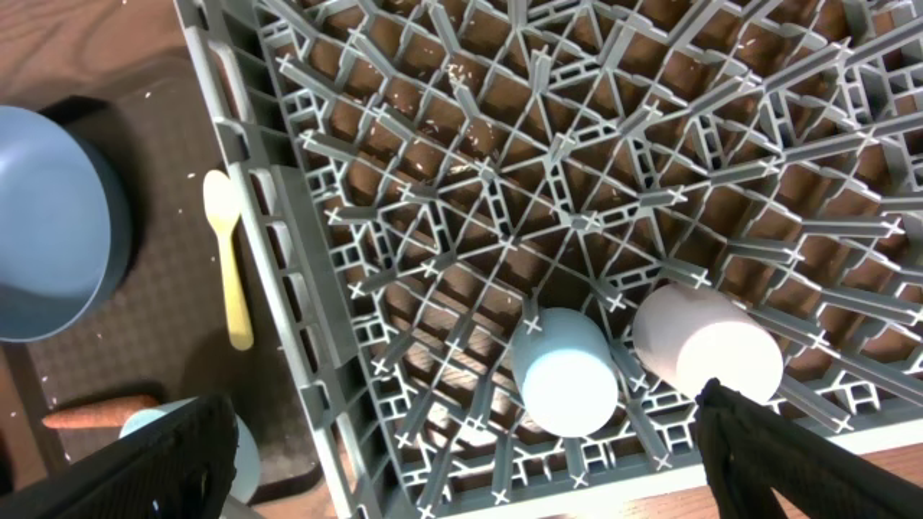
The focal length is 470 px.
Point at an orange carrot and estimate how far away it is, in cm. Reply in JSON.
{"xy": [107, 413], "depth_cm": 43.3}
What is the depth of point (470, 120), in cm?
37.0
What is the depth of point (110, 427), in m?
0.454
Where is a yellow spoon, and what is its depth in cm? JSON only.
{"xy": [222, 199], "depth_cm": 40.8}
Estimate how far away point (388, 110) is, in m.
0.376
